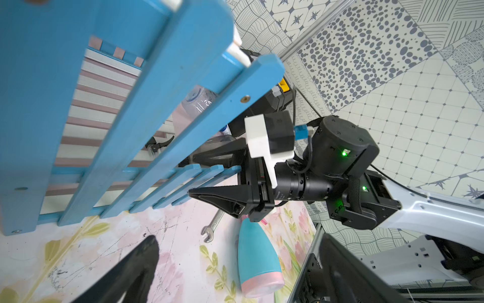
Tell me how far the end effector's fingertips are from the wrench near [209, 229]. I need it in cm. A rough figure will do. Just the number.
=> 29
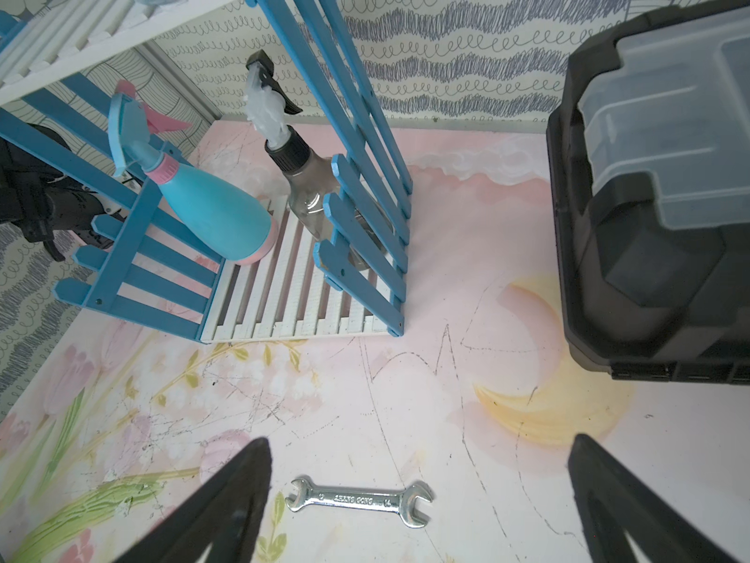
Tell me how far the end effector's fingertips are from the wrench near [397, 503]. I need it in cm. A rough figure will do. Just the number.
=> 24
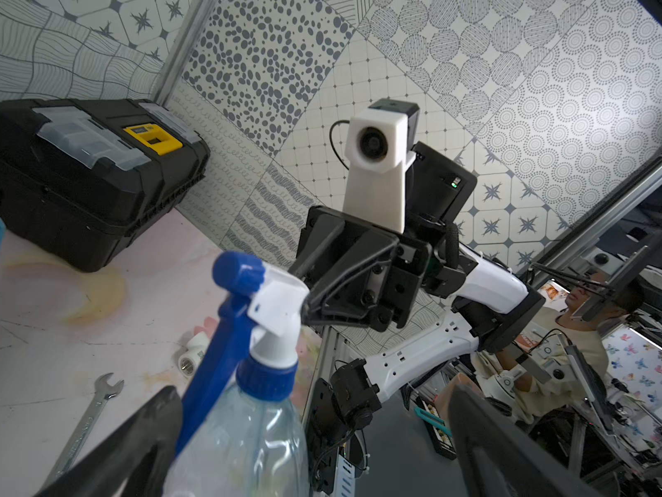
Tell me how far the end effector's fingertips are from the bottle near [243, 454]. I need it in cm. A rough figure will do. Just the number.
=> 6
